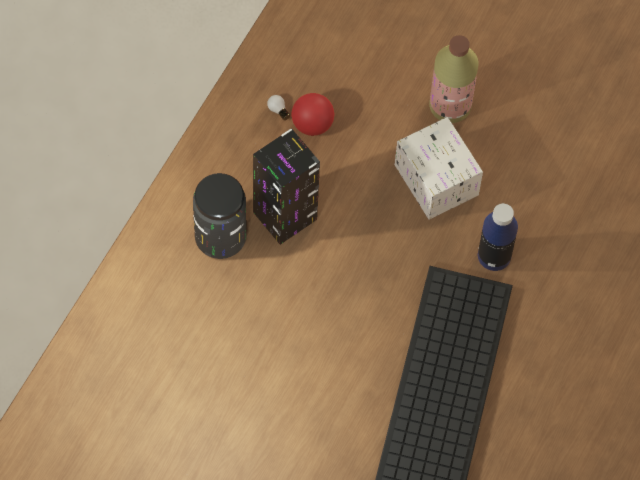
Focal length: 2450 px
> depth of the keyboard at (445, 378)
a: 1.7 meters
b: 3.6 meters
b
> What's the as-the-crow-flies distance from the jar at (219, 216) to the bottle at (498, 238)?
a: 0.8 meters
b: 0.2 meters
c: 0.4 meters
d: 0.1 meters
c
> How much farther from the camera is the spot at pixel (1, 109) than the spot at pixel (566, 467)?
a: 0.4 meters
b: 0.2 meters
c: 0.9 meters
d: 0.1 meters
c
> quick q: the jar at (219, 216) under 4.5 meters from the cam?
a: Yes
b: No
a
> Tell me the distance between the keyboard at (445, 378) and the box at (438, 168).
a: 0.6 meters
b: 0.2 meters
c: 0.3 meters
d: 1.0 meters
c
